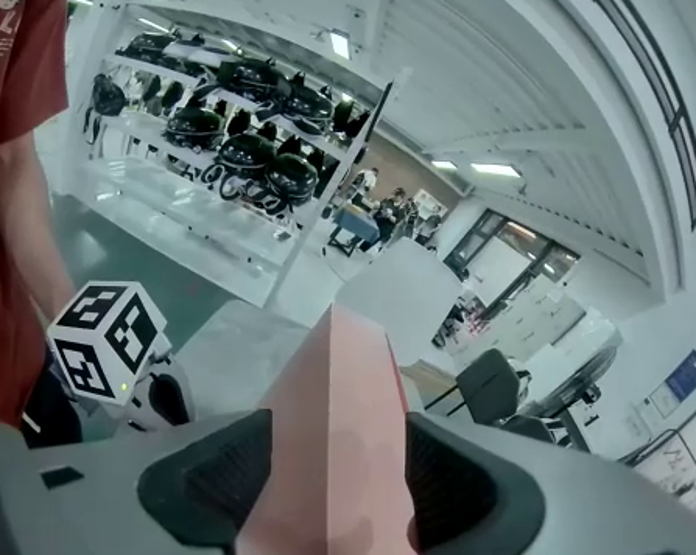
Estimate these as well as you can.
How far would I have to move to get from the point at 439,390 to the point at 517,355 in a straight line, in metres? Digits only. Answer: 1.25
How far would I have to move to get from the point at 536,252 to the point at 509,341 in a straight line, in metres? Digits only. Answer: 2.15
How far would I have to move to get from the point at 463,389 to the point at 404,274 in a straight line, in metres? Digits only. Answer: 1.46
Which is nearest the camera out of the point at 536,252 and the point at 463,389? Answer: point at 463,389
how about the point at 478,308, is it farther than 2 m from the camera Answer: Yes
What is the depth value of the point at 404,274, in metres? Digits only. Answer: 0.40
